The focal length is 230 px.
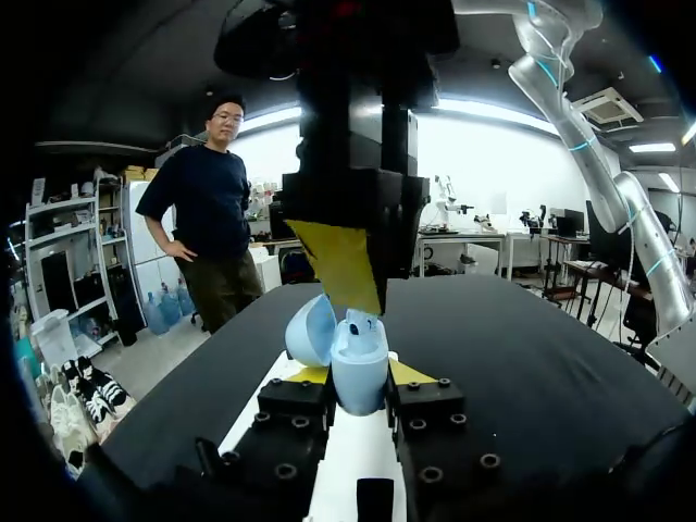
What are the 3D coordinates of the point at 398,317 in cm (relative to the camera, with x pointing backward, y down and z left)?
(-41.2, 7.9, -6.3)

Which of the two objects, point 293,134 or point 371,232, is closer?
point 371,232

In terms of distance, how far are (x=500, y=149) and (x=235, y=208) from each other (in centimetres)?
345.1

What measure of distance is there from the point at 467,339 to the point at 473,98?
3.165 metres

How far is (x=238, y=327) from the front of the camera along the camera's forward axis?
39.4 cm

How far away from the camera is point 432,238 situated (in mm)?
2100

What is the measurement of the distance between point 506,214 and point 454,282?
2.496 meters

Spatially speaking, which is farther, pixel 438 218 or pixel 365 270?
pixel 438 218

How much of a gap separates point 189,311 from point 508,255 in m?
4.175

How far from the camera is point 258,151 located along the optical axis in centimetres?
286.7

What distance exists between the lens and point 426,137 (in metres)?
2.633

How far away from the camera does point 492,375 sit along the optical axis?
0.225 metres

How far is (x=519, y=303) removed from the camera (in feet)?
1.336

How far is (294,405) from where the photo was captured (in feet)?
0.205

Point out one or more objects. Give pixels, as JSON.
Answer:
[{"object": "case", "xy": [358, 352]}]

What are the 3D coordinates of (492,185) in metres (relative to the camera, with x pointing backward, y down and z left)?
(-2.680, -1.235, -1.791)

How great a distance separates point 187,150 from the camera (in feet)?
1.858

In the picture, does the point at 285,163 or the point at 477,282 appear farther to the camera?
the point at 285,163
